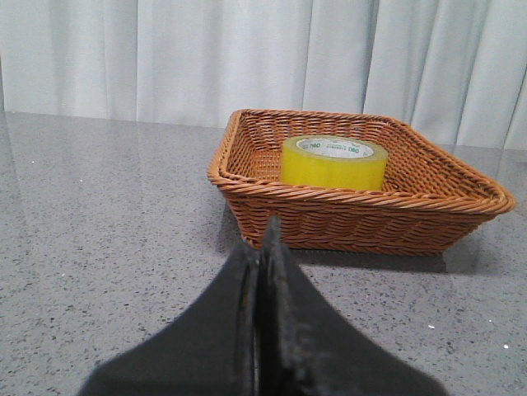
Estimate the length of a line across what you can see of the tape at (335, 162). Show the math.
True size ≈ 10.6 cm
Opposite edges: (281, 157), (386, 166)
Apparent size = sqrt((386 - 281)^2 + (166 - 157)^2) = 105 px
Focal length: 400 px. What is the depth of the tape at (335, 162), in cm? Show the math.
Distance from the camera = focal length * true size / apparent size = 400 * 10.6 / 105 = 40.4 cm
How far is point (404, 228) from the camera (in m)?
0.32
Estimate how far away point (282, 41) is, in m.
0.73
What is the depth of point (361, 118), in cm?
59.9
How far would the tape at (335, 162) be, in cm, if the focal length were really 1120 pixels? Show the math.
Distance from the camera = focal length * true size / apparent size = 1120 * 10.6 / 105 = 113.1 cm
